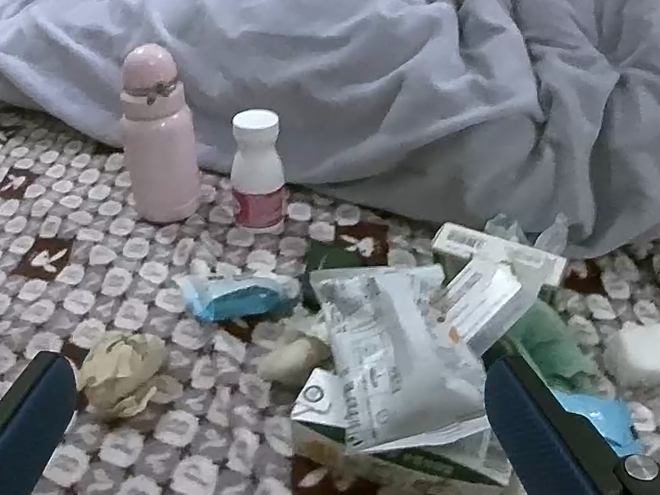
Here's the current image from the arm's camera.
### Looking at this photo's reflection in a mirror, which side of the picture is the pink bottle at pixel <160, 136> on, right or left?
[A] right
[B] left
[A]

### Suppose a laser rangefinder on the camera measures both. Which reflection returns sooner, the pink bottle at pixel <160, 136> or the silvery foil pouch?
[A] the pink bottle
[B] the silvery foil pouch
[B]

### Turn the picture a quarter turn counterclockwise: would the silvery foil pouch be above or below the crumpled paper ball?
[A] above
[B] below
[A]

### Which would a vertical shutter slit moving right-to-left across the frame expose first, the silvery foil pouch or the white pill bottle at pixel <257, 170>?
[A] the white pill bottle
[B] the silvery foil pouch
[B]

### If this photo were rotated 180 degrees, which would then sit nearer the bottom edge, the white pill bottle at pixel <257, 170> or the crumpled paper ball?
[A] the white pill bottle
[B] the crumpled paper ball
[A]

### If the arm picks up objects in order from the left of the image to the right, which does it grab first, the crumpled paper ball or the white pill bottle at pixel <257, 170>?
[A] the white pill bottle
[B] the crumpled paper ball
[B]

